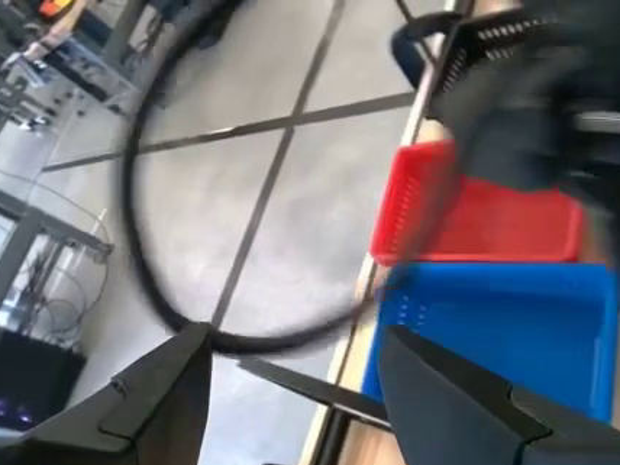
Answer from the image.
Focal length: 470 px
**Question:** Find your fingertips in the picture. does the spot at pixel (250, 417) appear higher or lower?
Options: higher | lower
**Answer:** lower

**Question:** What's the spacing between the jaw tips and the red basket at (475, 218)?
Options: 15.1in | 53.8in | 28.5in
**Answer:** 15.1in

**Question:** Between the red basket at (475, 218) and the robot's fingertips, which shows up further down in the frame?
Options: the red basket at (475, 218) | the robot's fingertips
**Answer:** the robot's fingertips

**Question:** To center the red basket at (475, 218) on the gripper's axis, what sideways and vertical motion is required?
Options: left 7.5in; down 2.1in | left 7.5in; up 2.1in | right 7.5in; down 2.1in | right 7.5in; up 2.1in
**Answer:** right 7.5in; down 2.1in

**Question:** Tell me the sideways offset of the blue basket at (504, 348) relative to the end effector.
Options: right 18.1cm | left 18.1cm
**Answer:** right 18.1cm

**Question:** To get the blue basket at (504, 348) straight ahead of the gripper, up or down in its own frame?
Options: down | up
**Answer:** down

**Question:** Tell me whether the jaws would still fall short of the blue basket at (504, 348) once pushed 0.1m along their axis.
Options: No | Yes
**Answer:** Yes

